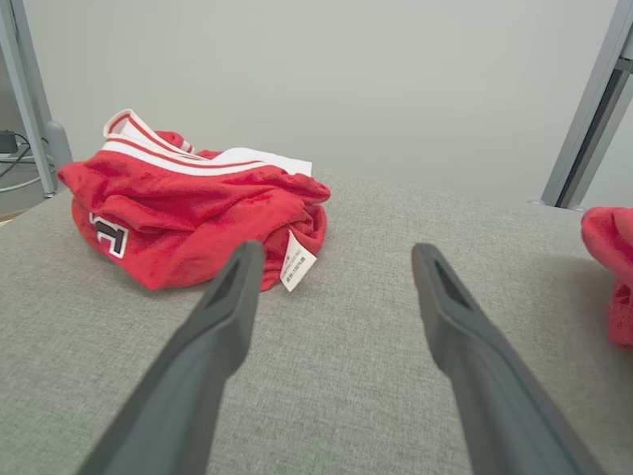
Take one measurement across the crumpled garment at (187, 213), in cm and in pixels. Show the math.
Real size ≈ 16.6 cm
Opposite edges: (58, 175), (318, 252)
Size in the image = √((318 - 58)² + (252 - 175)²) = 271 px
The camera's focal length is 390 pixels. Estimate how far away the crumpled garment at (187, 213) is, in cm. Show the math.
Depth = focal length × real size / size in the image = 390 × 16.6 / 271 = 23.9 cm
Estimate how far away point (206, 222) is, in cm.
24.4
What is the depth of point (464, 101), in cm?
63.4
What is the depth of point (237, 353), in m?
0.08
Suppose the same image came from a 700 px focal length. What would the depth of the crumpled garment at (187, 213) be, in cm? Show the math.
Depth = focal length × real size / size in the image = 700 × 16.6 / 271 = 42.9 cm
